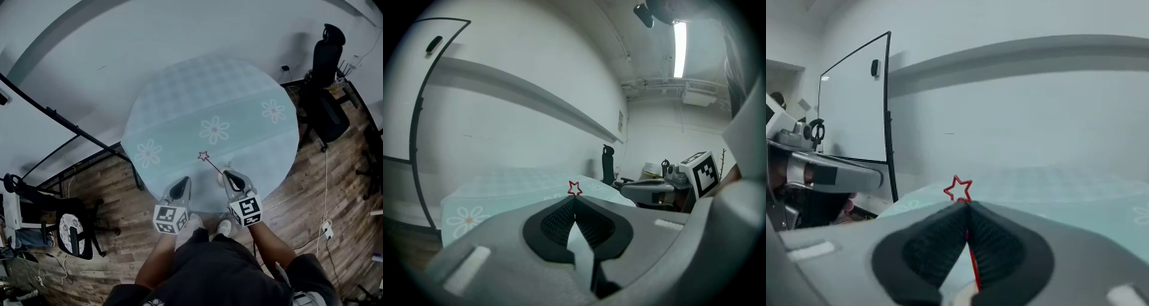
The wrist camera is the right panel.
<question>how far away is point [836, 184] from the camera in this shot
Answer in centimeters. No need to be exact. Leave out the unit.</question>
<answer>15</answer>
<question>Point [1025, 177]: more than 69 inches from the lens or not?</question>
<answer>nope</answer>
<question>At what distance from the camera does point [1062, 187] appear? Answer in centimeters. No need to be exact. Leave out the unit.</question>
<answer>54</answer>
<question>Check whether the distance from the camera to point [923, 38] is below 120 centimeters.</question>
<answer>yep</answer>
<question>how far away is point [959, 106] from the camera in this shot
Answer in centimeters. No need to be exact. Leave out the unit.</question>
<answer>100</answer>
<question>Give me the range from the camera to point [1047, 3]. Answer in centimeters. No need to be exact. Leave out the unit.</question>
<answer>50</answer>
